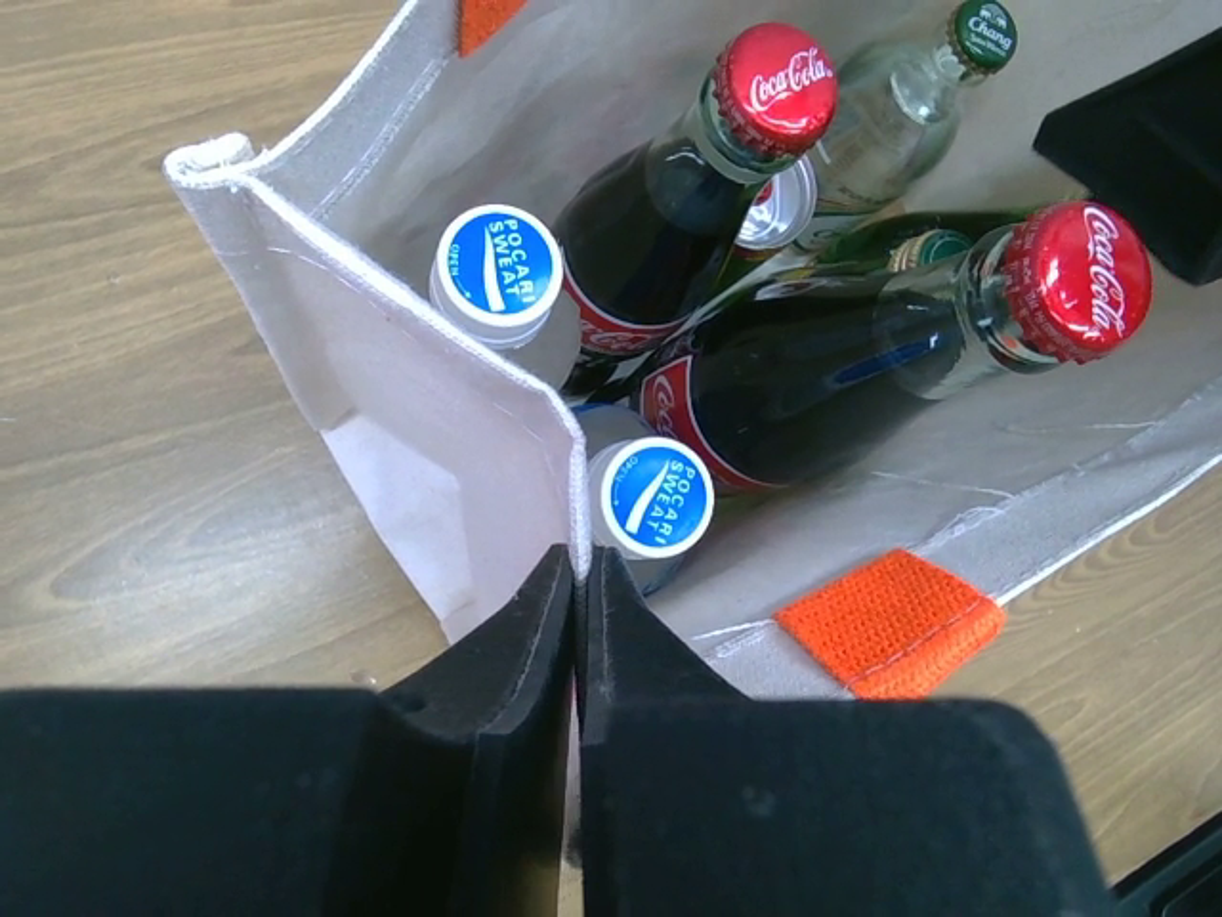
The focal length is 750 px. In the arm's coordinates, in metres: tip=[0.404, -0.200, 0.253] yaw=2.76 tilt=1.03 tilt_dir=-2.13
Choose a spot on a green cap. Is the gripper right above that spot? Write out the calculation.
Green cap: pixel (990, 37)
Where the gripper would land: (476, 561)
Offset right in the image ≈ 0.164 m
Offset up in the image ≈ 0.190 m
Image right, in the arm's axes = (cos(yaw), sin(yaw)) = (cos(2.76), sin(2.76)) = (-0.928, 0.372)
Image up, in the arm's axes = (-sin(yaw), cos(yaw)) = (-0.372, -0.928)
Move = offset right × image right + offset up × image up = 0.164 × (-0.928, 0.372) + 0.190 × (-0.372, -0.928) = (-0.223, -0.115) m
Goal = tip + move = (0.404, -0.200) + (-0.223, -0.115) = (0.181, -0.315) m
Distance to move = √((-0.223)² + (-0.115)²) = 0.251 m
Lined up (within 0.02 m)? 0.251 ≥ 0.02, so no
